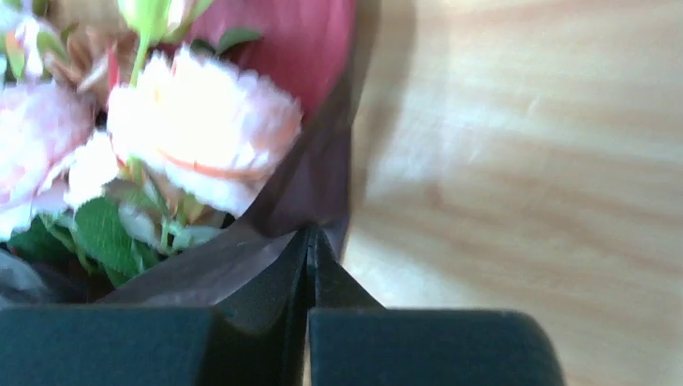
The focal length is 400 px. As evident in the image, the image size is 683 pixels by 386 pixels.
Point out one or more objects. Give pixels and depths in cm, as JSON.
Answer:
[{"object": "rose heads", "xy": [207, 128], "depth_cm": 13.9}]

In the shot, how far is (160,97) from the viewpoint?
0.454ft

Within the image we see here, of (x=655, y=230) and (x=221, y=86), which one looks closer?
(x=655, y=230)

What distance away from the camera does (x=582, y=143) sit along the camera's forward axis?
11.0 cm

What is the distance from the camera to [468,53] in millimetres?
121

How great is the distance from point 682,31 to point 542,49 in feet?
0.094

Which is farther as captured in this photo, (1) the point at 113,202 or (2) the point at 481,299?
(1) the point at 113,202

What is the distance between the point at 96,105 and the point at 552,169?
177 mm

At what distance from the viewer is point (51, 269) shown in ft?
0.685

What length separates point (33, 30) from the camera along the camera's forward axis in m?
0.173

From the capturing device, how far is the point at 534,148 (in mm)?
117

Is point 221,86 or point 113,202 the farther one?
point 113,202

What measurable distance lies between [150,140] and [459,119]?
0.350 feet

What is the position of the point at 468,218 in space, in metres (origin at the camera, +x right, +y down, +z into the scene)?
(0.042, 0.008, 0.133)

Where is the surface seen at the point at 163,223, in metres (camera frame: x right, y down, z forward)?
(-0.073, 0.013, 0.163)

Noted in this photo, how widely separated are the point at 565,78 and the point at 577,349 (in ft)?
0.263

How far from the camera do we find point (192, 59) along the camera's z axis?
13.8 centimetres

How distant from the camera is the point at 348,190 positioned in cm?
15.5
